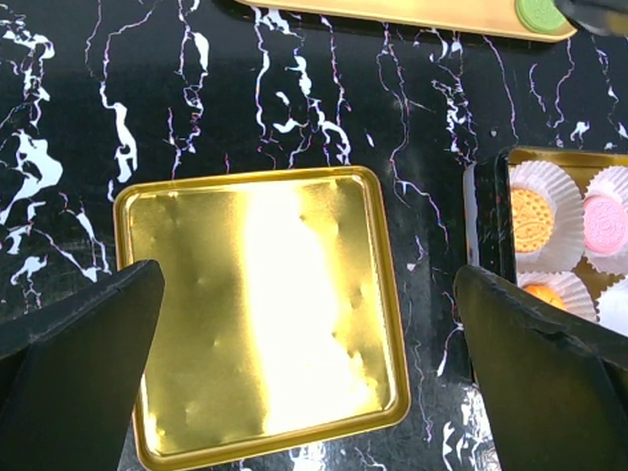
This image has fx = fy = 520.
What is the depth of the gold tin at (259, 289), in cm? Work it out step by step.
Actual span ≈ 17.9 cm
Endpoints: (247, 174), (276, 450)
Apparent span = sqrt((276 - 247)^2 + (450 - 174)^2) = 278 px
Distance = focal length * actual span / apparent span = 520 * 17.9 / 278 = 33.5 cm
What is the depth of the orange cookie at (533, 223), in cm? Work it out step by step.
Actual span ≈ 4.4 cm
Endpoints: (531, 191), (535, 250)
Apparent span = sqrt((535 - 531)^2 + (250 - 191)^2) = 59 px
Distance = focal length * actual span / apparent span = 520 * 4.4 / 59 = 38.8 cm
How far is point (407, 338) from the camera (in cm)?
36.3
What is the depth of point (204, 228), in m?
0.337
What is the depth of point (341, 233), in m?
0.359
